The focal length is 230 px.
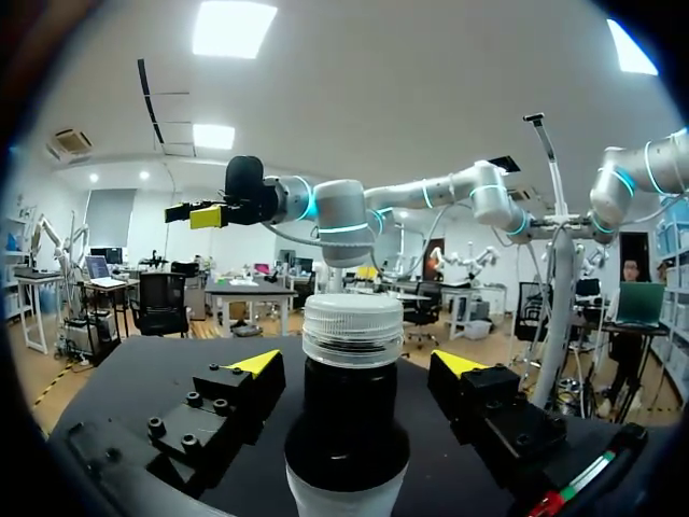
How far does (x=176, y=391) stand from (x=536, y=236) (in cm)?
119.1

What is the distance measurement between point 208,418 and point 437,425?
31.4 centimetres

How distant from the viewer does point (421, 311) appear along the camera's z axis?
10.567 ft

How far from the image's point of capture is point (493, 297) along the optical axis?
472.3cm

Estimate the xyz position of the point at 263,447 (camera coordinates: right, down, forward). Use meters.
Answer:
(-0.107, 0.219, 0.195)

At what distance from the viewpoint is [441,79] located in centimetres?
127.7

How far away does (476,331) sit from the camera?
3.410 metres

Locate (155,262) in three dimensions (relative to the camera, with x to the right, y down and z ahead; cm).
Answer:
(-217.3, -4.5, 182.6)

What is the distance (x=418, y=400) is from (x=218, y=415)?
36.7cm

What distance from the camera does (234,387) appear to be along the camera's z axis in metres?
0.069

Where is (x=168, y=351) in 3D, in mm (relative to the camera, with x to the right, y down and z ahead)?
(-436, 202, 382)

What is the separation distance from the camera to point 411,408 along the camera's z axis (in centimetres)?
30.7

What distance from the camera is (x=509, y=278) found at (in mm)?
4553

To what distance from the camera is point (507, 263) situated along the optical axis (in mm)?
4604

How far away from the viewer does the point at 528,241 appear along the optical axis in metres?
0.738
